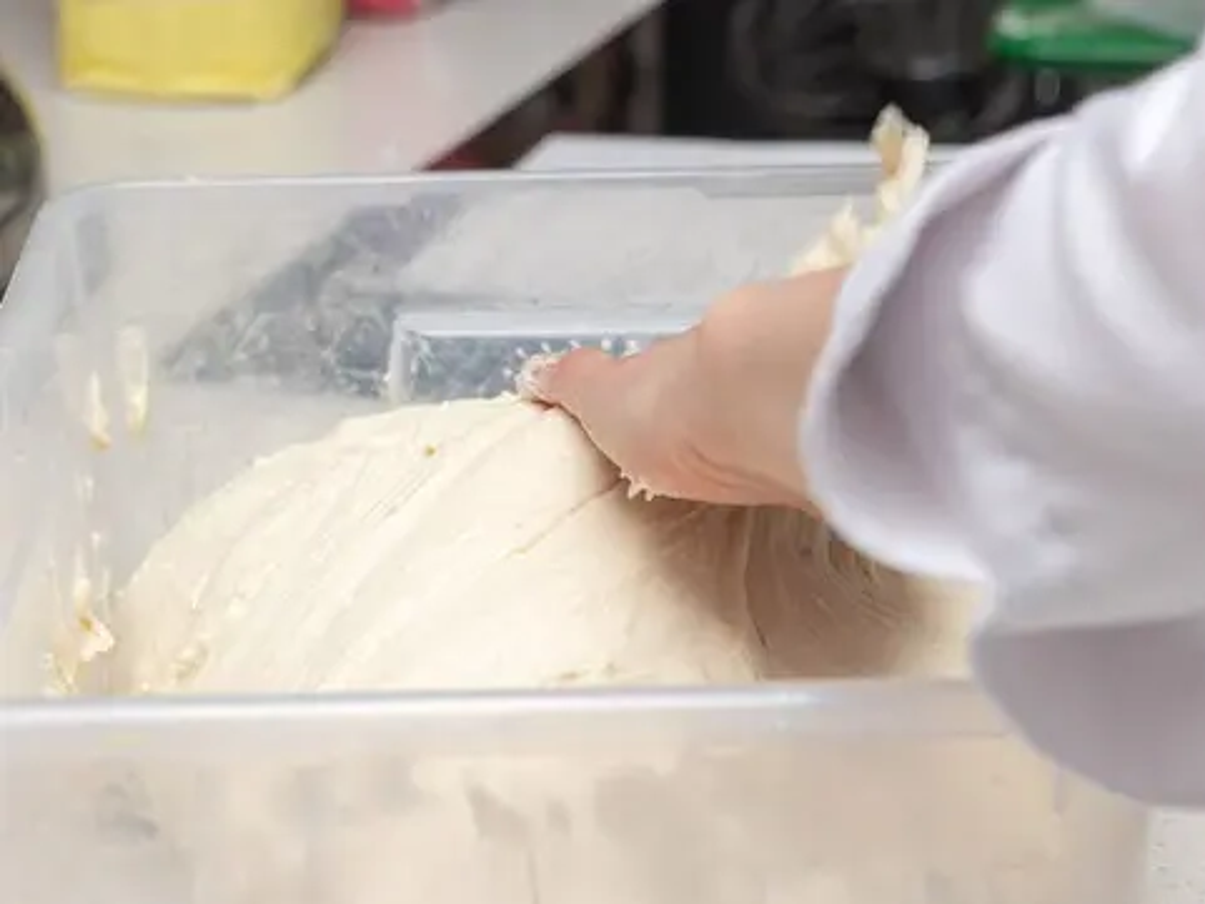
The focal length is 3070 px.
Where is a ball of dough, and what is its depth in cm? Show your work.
Position in the image: (502, 572)
Opposite edges: (149, 557), (960, 602)
Apparent size = √((960 − 149)² + (602 − 557)²) = 812 px
Actual size ≈ 29.5 cm
Depth = focal length × actual size ÷ apparent size = 3070 × 29.5 ÷ 812 = 111.5 cm
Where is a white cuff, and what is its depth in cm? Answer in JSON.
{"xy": [1003, 542], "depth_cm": 80.5}
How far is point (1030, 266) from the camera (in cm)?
79.5
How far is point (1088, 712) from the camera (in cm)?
83.3
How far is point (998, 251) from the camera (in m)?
0.805
